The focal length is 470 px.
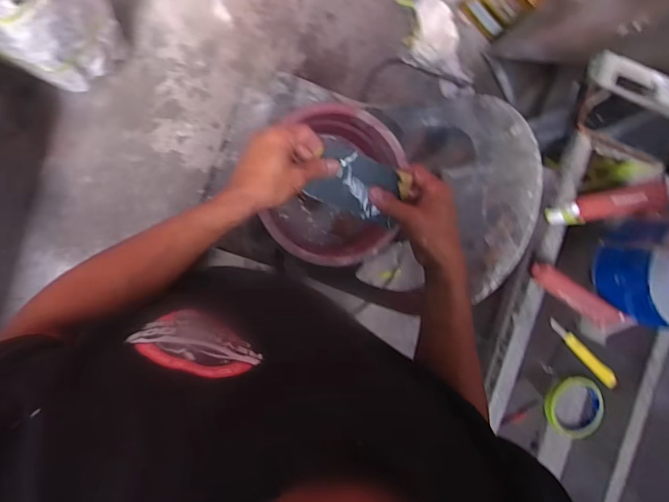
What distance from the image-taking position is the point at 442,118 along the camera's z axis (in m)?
0.89

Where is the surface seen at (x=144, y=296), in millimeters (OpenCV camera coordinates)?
(-173, 41, 423)

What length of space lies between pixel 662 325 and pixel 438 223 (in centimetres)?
43.4

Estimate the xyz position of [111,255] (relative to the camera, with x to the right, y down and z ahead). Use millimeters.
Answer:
(-200, 4, 418)

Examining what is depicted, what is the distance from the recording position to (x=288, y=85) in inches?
39.20

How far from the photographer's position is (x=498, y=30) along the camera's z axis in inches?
57.39

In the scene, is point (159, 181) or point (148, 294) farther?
point (159, 181)

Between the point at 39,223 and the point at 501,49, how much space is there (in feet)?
4.92

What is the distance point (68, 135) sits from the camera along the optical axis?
135.1cm

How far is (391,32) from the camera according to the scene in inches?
58.40

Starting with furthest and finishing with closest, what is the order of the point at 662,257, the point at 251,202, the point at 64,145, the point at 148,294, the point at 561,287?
the point at 64,145 > the point at 561,287 > the point at 662,257 > the point at 251,202 > the point at 148,294

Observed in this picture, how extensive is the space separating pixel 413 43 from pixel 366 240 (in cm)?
92.4

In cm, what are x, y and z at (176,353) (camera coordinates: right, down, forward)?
(-9.4, 6.0, 27.5)

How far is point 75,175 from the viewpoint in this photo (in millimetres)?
1376

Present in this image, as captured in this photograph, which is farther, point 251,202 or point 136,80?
point 136,80

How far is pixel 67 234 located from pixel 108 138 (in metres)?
0.31

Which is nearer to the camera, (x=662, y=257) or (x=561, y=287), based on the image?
(x=662, y=257)

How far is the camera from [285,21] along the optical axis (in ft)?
4.70

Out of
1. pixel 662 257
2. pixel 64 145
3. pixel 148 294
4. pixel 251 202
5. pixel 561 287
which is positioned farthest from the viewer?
pixel 64 145

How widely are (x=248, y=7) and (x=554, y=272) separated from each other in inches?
46.63

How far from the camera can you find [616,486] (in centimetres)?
77.9

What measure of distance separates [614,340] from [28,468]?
0.81 metres

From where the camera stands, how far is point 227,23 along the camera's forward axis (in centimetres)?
136.6
